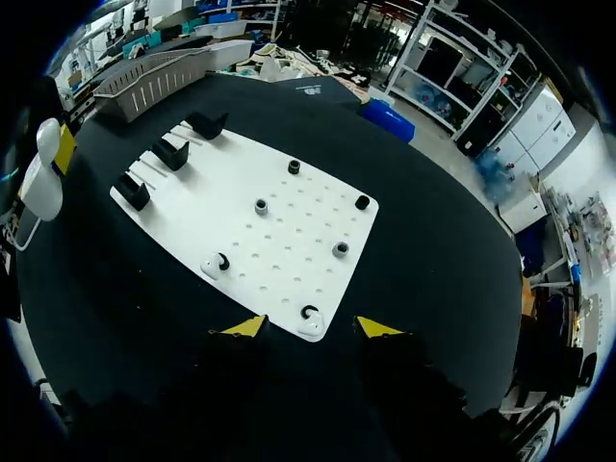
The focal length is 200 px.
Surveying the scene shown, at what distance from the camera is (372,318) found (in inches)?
6.65

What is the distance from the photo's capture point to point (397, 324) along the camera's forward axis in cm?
17.1

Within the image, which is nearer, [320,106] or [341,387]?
[341,387]

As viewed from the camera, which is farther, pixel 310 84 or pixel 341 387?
pixel 310 84

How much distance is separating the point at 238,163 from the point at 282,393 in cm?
22.7

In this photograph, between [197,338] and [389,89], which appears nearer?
[197,338]

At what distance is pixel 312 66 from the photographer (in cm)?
73.8

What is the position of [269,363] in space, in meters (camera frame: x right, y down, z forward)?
(-0.033, 0.096, 0.138)

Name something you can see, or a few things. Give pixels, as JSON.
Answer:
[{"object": "white earbud", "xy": [308, 314]}]

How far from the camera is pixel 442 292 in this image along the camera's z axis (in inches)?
7.67

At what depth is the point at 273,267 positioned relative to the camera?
16.4 cm

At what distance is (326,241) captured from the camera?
18.2 cm

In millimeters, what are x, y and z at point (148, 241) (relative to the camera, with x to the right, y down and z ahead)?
(-163, -1, 154)

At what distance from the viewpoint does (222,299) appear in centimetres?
15.1

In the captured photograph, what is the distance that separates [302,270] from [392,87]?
121.49 inches

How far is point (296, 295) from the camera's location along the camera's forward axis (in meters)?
0.158

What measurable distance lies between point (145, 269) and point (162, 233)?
39 mm

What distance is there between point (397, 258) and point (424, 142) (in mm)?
2244
